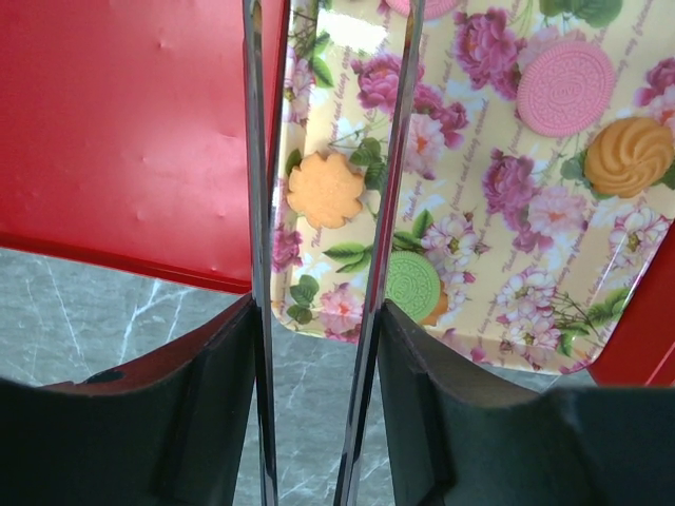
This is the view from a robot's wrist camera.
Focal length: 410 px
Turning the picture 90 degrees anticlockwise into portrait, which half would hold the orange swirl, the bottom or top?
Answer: top
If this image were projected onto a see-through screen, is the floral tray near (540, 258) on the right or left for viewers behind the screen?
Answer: left
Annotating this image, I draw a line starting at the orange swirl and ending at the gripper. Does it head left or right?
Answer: left
